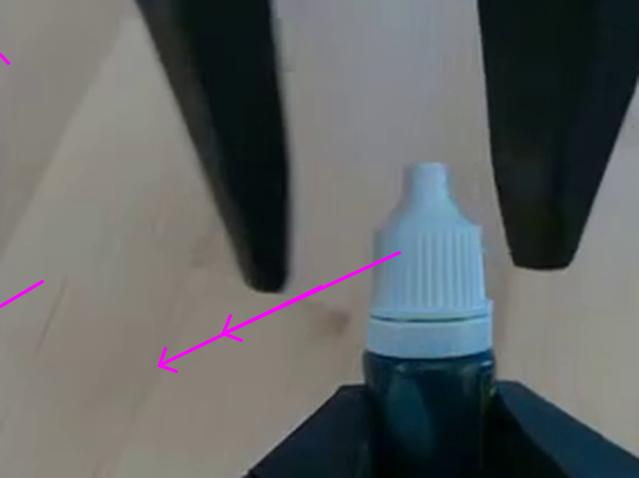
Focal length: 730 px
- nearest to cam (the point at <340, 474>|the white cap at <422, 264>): The point at <340, 474>.
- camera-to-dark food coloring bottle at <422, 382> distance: 9.4 centimetres.
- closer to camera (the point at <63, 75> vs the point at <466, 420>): The point at <466, 420>.
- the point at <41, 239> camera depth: 20.0 centimetres.
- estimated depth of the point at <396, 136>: 24.0 centimetres.
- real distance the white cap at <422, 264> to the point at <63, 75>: 16.6 centimetres.
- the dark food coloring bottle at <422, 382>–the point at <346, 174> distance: 14.1 centimetres.
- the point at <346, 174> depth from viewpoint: 22.9 centimetres.
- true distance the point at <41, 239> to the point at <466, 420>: 14.4 centimetres.
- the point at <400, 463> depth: 9.4 centimetres.
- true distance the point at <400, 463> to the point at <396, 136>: 16.0 centimetres.
